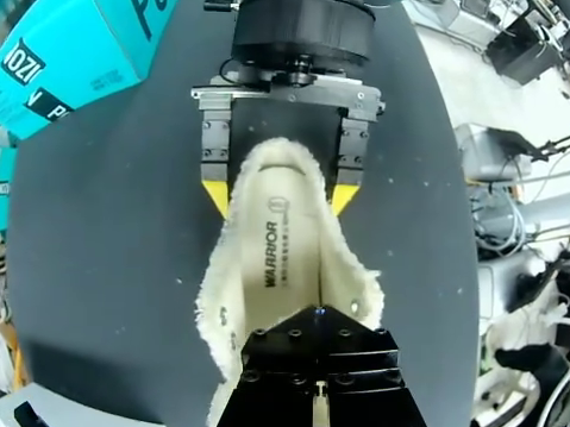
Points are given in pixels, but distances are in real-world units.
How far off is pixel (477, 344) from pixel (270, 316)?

267 mm or so.

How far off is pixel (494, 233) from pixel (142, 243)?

1106 mm or so.

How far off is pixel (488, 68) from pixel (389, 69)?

2054 mm or so.

